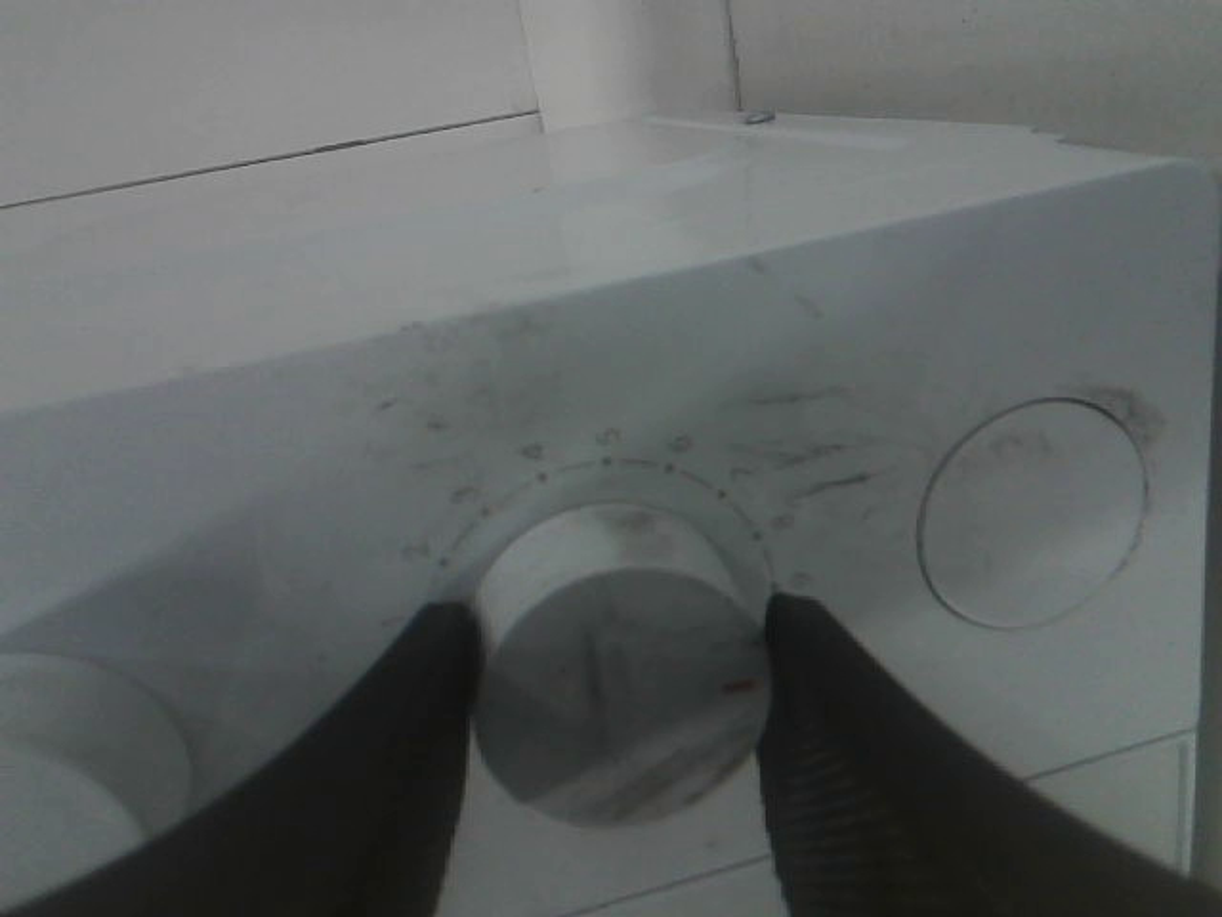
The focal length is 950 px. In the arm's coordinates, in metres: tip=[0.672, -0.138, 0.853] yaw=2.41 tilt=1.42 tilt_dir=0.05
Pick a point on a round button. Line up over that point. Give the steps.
Round button: at (1033, 511)
Where the gripper would land: (612, 668)
Gap right in the picture ≈ -0.009 m (as if seen from straight overhead; perspective puts the point's pixel right of the landing spot)
Gap up in the picture ≈ -0.007 m (as if seen from straight overhead; perspective puts the point's pixel above the landing spot)
Picture right, in the arm's axes = (cos(yaw), sin(yaw)) = (cos(2.41), sin(2.41)) = (-0.744, 0.668)
Picture up, in the arm's axes = (-sin(yaw), cos(yaw)) = (-0.668, -0.744)
Move = gap right · picture right + gap up · picture up = -0.009 · (-0.744, 0.668) + (-0.007) · (-0.668, -0.744) = (0.011, -0.001) m
New position = tip + move = (0.672, -0.138) + (0.011, -0.001) = (0.683, -0.139) m
Length of the move = √(0.011² + (-0.001)²) = 0.011 m
Lined up to begin with (within 0.02 m)? 0.011 < 0.02, so yes
